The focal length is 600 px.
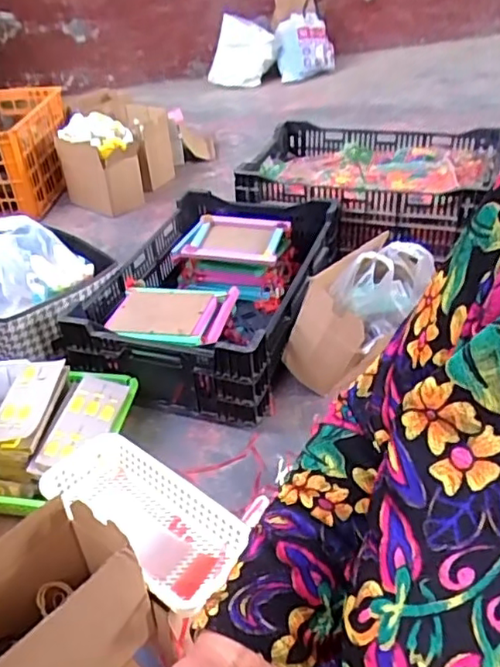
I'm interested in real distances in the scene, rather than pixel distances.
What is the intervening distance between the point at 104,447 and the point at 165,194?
1.47m

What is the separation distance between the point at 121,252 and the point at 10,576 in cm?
122.4

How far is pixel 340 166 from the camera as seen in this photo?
166.4 centimetres

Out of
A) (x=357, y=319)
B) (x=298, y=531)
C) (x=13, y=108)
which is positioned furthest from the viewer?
(x=13, y=108)

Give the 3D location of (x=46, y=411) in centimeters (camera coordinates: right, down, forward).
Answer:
(-36.2, 13.9, 103.2)

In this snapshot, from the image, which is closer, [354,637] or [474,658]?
[474,658]

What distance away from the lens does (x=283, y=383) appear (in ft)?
4.00

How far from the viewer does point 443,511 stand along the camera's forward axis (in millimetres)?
231

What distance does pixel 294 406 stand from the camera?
3.849ft

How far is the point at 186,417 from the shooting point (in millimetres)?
1164

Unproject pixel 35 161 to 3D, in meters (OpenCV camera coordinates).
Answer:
(-0.766, -0.612, 2.134)

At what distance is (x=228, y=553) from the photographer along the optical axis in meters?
0.70

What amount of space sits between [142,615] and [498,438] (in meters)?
0.52

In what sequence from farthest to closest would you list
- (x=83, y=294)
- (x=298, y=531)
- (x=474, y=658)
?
1. (x=83, y=294)
2. (x=298, y=531)
3. (x=474, y=658)

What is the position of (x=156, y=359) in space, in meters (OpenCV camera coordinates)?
(-0.176, 0.050, 1.113)

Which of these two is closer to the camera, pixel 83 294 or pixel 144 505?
pixel 144 505

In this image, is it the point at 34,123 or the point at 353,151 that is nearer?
the point at 353,151

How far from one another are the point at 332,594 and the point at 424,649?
0.10m

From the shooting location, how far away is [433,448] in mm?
239

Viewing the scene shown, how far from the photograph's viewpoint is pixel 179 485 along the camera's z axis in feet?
2.43

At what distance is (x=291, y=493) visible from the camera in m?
0.36

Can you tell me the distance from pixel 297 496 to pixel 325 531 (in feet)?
0.09

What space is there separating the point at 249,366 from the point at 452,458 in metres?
0.82
